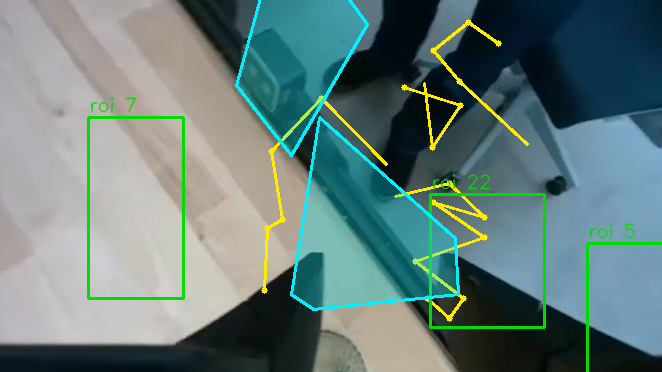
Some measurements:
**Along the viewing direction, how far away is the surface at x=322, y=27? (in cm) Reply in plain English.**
139.9 cm, roughly.

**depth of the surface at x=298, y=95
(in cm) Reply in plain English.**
It's roughly 30.0 cm from the lens.

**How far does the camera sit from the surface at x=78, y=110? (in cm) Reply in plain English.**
About 31.4 cm from the camera.

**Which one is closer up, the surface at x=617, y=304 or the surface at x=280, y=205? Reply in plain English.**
The surface at x=280, y=205.

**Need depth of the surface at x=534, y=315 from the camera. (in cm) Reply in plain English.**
Maybe 6.7 cm.

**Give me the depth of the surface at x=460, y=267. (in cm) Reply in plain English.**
It's 9.3 cm away.

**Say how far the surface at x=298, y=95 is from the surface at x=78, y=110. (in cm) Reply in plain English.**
About 17.5 cm, straight-line.

